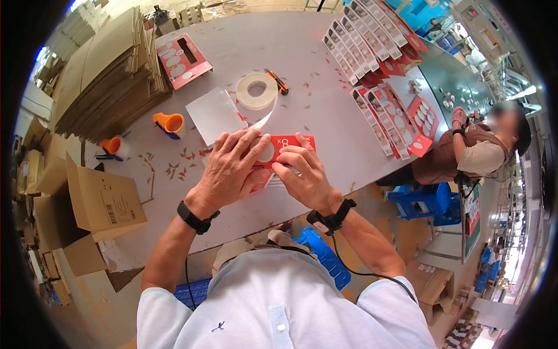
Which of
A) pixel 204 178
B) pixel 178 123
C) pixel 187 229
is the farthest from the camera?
pixel 178 123

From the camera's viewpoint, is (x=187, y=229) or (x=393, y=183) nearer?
(x=187, y=229)

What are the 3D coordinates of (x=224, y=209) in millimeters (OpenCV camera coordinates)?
(-213, 112, 607)

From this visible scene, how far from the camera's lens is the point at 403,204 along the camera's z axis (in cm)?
147.1

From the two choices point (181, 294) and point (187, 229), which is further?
point (181, 294)

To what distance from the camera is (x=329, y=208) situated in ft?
1.115

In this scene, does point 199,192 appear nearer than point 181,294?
Yes

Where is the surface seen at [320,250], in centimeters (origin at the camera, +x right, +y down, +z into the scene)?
(20.5, 41.0, 94.2)

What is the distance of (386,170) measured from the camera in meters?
0.763

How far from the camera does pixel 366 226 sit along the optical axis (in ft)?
1.063

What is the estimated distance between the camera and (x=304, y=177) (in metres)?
0.299

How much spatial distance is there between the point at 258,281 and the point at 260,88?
697 mm

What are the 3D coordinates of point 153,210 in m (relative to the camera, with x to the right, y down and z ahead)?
(-0.500, 0.126, 0.543)

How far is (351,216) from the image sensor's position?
33.4cm

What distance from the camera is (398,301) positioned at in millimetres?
204

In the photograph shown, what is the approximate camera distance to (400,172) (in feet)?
5.445

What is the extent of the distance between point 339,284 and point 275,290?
836 millimetres

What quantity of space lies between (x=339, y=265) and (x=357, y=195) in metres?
0.895

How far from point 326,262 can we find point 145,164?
3.182 ft

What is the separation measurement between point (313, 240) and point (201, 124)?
92.4 centimetres

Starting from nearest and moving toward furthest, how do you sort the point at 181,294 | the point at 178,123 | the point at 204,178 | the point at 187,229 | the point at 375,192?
the point at 187,229, the point at 204,178, the point at 178,123, the point at 181,294, the point at 375,192

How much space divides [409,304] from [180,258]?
0.415 metres

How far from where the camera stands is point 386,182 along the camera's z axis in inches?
64.63
